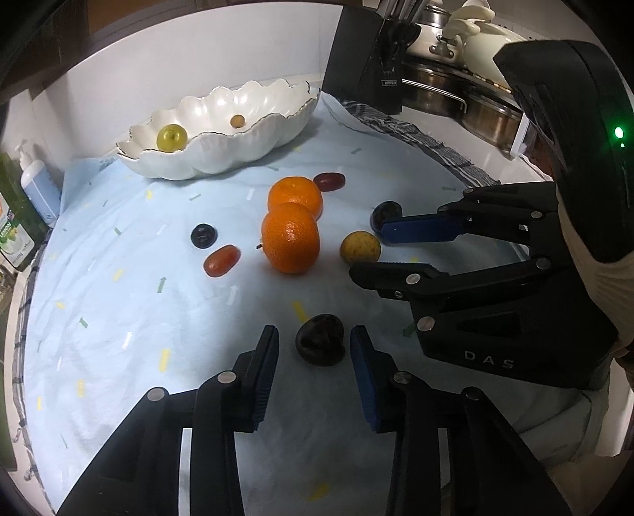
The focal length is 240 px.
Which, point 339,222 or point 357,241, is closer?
point 357,241

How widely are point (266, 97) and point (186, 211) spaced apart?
26.3 centimetres

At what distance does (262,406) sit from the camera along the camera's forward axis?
76mm

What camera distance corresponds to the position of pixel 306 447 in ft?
0.332

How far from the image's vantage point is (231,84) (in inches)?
13.86

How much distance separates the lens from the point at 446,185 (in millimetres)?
219

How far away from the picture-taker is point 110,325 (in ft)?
0.465

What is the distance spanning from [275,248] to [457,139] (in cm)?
40.6

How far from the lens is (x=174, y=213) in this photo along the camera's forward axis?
0.702 ft

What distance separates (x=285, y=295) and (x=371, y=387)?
96 mm

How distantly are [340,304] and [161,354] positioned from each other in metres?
0.124

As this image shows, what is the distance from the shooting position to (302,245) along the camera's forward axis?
0.145 metres

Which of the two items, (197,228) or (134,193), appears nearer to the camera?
(197,228)

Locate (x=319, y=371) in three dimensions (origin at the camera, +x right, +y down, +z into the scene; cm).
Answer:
(0.3, 5.6, 12.7)

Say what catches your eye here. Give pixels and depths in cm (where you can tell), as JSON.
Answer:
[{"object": "small dark blue fruit", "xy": [204, 235], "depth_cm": 18.3}, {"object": "white scalloped bowl", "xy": [222, 158], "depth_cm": 20.8}, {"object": "yellow fruit", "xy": [360, 246], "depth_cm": 16.0}, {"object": "dark plum", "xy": [320, 339], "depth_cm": 12.3}, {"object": "small brown fruit", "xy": [237, 120], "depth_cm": 31.3}, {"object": "black knife block", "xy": [368, 59]}]

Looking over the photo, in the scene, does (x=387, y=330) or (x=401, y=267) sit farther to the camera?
(x=387, y=330)

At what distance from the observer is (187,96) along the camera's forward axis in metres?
0.309

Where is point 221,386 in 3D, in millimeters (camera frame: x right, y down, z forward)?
(-31, 39, 70)
